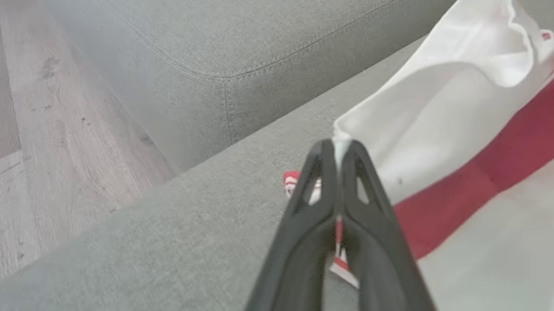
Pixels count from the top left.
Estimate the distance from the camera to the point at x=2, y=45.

146.1 cm.

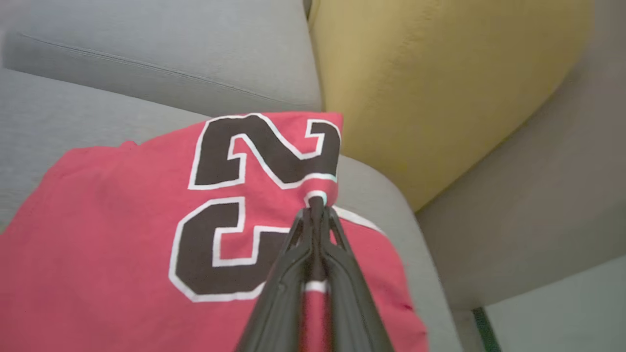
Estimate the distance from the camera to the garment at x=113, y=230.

15.9 cm.

